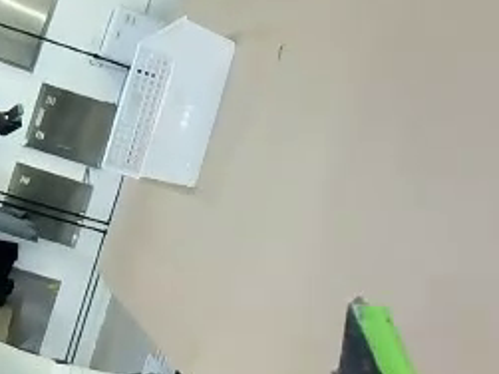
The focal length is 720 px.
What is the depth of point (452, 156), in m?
0.42
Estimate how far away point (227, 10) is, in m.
0.99
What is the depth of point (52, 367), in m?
1.07
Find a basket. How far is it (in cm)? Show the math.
Pixel: (169, 102)
Endpoints: (147, 177), (193, 23)
Apparent span = √((193 - 147)² + (177 - 23)²) = 161 px
Real span ≈ 19.4 cm
Distance = focal length × real span / apparent span = 720 × 19.4 / 161 = 86.8 cm
